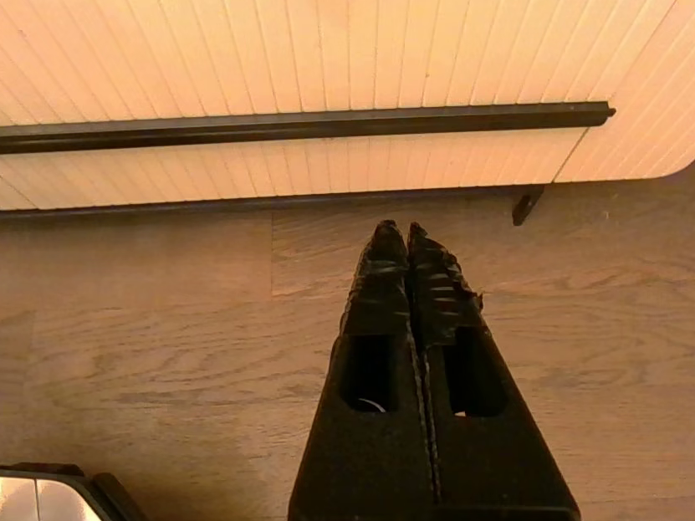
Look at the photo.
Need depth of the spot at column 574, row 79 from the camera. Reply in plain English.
It's roughly 46.2 cm from the lens.
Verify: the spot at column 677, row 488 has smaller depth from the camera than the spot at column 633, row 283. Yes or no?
yes
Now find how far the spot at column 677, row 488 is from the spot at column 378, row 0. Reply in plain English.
Estimated: 64.1 cm.
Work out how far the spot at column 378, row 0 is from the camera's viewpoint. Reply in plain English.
Roughly 37.3 cm.
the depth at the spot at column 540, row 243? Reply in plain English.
74.9 cm from the camera.
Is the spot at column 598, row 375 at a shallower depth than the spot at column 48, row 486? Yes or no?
no
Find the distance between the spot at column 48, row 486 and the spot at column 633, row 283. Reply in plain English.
That's roughly 71.2 cm.
